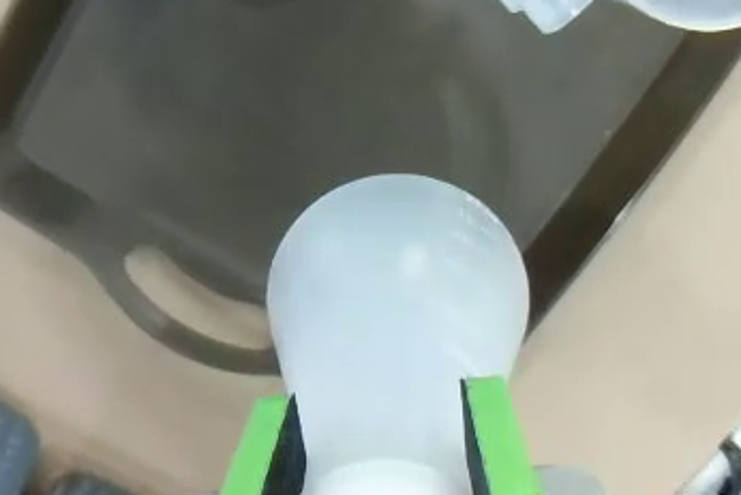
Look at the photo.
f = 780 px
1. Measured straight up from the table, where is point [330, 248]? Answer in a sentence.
It's 16.4cm up.
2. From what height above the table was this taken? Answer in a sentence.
It's 35.7cm up.
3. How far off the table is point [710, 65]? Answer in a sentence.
Its height is 2.7cm.
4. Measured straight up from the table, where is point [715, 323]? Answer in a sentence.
Its height is 0.0cm.
